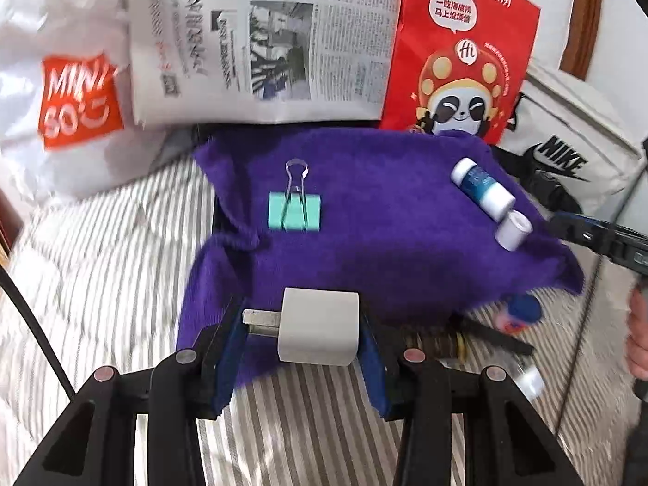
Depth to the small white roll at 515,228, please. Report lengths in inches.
about 8.6 inches
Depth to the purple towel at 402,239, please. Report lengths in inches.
about 9.1 inches
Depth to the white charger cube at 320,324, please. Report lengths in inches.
about 3.7 inches
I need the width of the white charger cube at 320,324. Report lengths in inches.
about 1.1 inches
